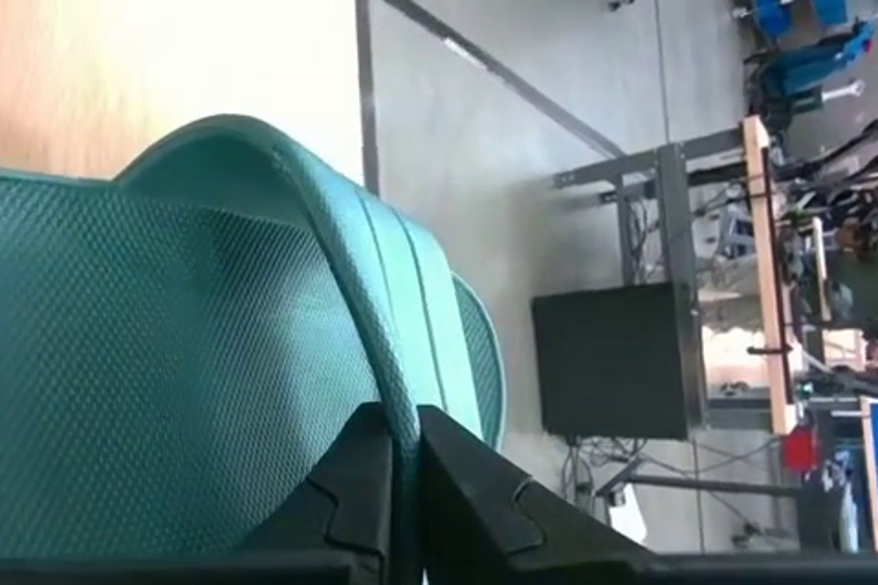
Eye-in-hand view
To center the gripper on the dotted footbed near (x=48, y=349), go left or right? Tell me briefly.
My answer: left.
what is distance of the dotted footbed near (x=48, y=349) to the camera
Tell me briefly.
I'd estimate 4.2 in.
